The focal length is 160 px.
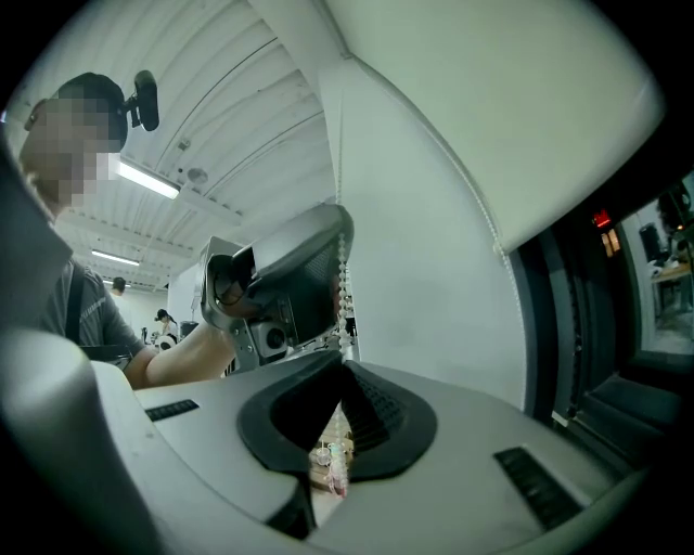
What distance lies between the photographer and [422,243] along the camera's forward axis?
21.8 centimetres

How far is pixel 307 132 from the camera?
3.724 ft

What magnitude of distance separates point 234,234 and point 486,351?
9.593 ft

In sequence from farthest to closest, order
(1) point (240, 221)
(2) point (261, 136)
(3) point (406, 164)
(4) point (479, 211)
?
(1) point (240, 221) → (2) point (261, 136) → (3) point (406, 164) → (4) point (479, 211)

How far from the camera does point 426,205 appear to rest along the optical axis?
0.222m

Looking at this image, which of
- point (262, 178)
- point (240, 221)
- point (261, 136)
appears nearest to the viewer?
point (261, 136)

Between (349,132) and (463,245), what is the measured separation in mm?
352

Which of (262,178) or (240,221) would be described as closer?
(262,178)

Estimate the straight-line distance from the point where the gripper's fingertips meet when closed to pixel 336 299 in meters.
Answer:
0.057

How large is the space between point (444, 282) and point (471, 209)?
0.388ft

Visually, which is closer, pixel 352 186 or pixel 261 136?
pixel 352 186

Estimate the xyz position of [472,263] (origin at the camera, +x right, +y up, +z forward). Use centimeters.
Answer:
(17.3, 1.8, 18.6)

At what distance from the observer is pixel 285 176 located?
158.8 centimetres

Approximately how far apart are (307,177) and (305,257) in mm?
1930

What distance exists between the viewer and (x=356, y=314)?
0.240 meters

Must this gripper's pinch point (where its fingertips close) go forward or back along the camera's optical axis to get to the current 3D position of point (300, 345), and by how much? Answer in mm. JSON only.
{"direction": "forward", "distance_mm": 55}

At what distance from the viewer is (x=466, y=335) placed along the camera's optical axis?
0.175 metres

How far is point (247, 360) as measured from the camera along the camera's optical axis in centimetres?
14.3

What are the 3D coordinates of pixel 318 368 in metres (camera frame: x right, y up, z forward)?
(-0.014, -0.050, 0.082)

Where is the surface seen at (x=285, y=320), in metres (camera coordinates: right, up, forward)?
(-0.059, -0.045, 0.159)

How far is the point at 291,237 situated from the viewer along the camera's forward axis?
11.8 cm

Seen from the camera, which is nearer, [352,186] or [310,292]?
[310,292]

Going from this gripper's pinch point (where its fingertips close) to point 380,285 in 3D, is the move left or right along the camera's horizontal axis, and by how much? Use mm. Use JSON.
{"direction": "right", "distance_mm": 60}

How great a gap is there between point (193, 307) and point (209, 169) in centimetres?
377.5

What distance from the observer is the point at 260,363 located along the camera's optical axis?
13.9cm

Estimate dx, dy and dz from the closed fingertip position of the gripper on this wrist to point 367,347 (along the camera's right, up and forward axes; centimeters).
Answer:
(4.1, -5.0, 12.0)

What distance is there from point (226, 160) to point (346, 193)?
1776 millimetres
